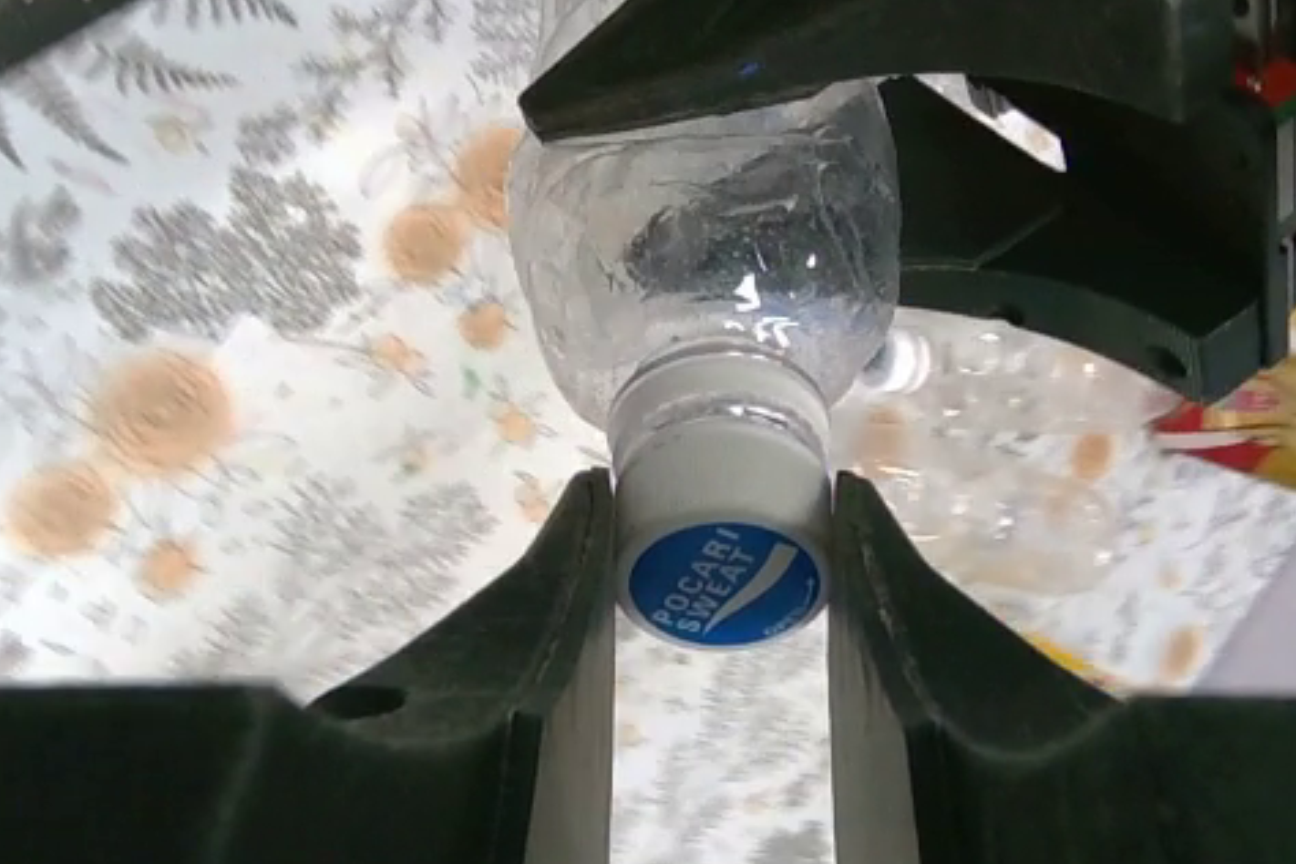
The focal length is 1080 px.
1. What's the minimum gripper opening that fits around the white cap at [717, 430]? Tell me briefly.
The breadth of the white cap at [717, 430] is about 1.1 in.
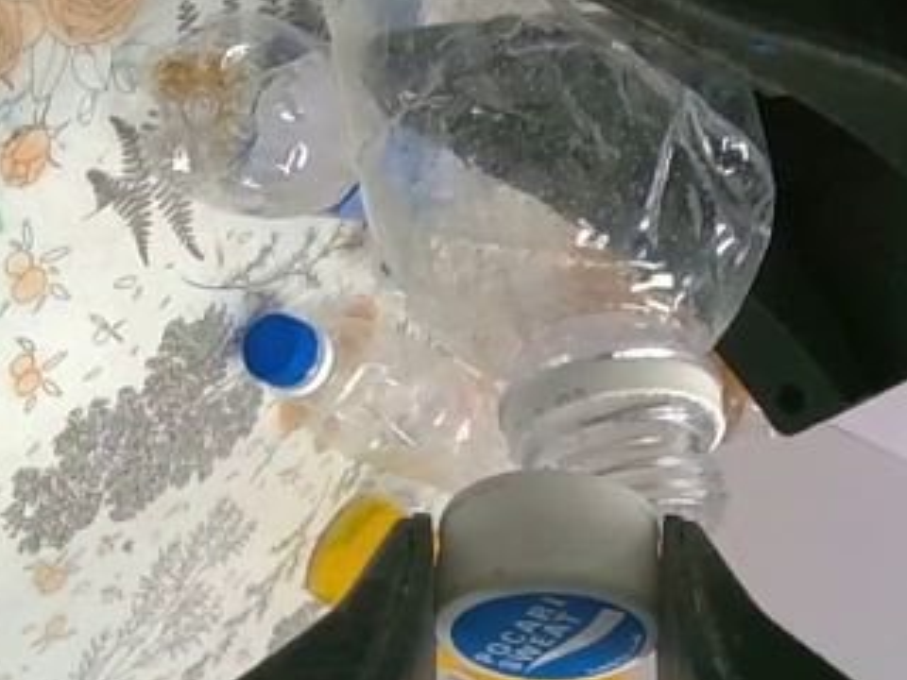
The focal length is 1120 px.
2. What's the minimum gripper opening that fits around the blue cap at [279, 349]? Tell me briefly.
The breadth of the blue cap at [279, 349] is about 1.3 in.
